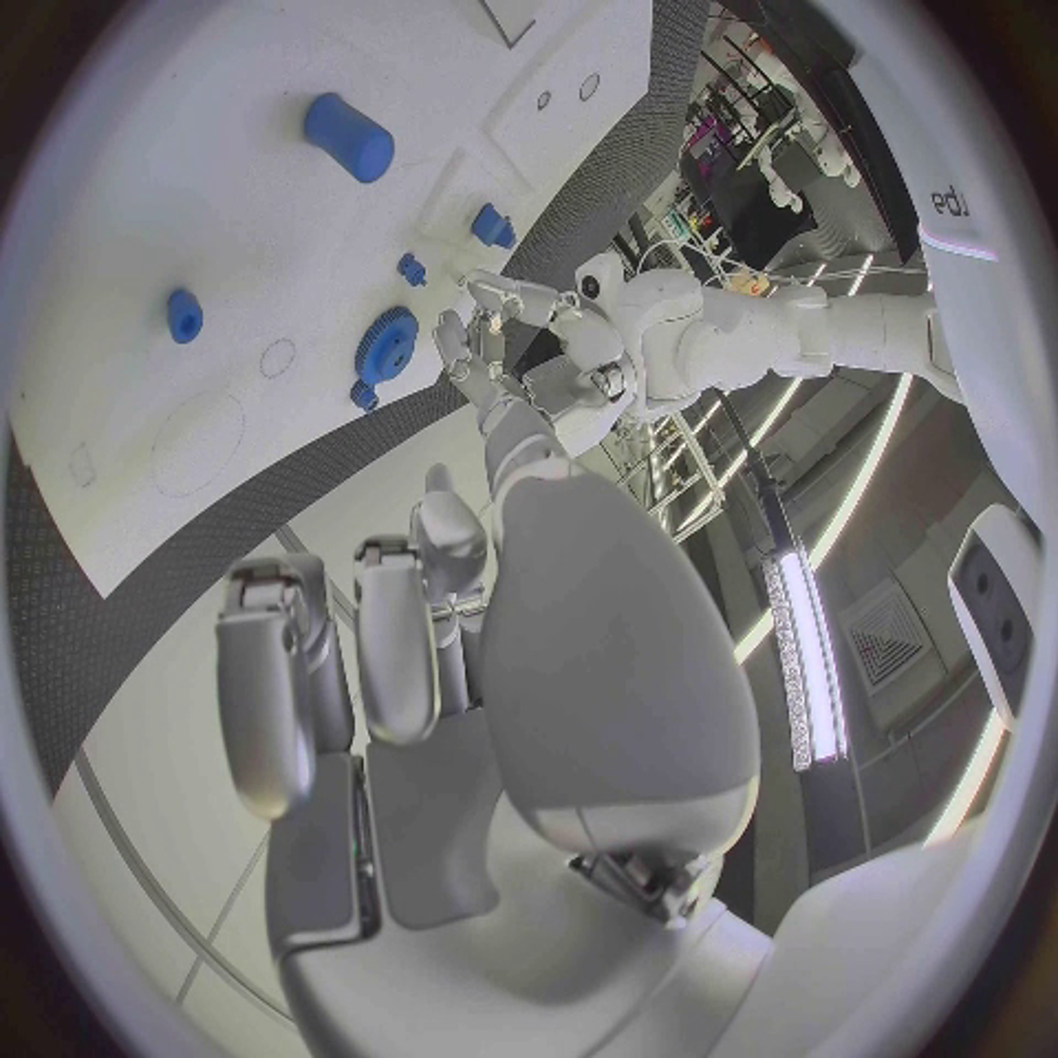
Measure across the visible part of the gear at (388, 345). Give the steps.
Actual span: about 6.0 cm
Edge pixels: (364, 382), (410, 312)
Apparent span = sqrt((410 - 364)^2 + (382 - 312)^2) = 84 px
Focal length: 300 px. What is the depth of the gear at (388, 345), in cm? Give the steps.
Depth = focal length * actual span / apparent span = 300 * 6.0 / 84 = 21.4 cm
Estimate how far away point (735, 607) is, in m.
1.94
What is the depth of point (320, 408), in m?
0.21
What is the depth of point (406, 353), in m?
0.23
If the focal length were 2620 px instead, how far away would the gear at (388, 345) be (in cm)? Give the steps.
Depth = focal length * actual span / apparent span = 2620 * 6.0 / 84 = 187.1 cm
